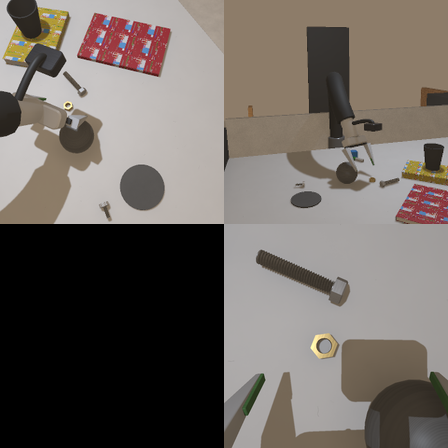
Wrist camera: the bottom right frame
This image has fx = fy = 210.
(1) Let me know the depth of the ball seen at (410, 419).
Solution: 11.6 cm
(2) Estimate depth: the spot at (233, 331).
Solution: 17.3 cm
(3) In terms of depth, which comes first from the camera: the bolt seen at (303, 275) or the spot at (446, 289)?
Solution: the bolt seen at (303, 275)
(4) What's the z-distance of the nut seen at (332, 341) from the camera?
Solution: 16.9 cm
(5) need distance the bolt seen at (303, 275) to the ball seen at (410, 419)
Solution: 12.7 cm
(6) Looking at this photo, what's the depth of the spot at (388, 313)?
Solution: 18.5 cm
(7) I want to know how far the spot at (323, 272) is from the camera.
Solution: 18.3 cm
